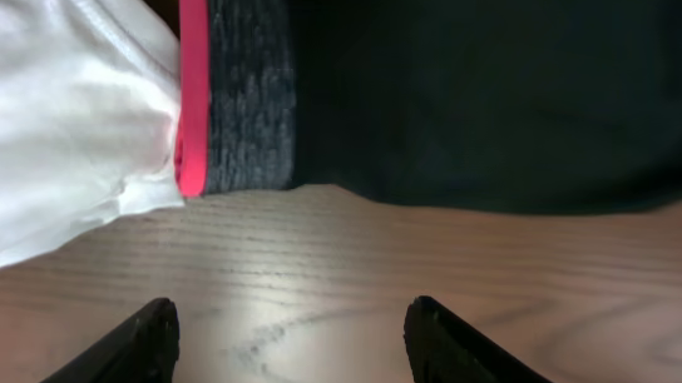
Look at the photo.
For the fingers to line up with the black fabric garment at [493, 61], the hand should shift 10.5 centimetres to the right.
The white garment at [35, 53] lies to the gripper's left.
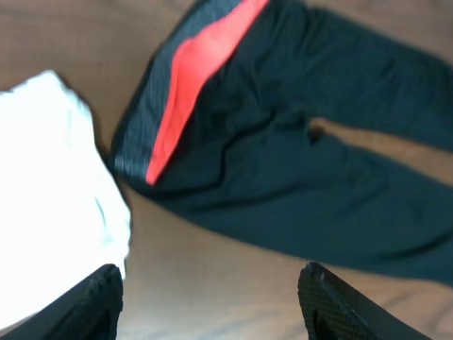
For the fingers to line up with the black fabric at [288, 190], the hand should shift 9.7 centimetres to the right.
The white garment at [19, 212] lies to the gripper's left.
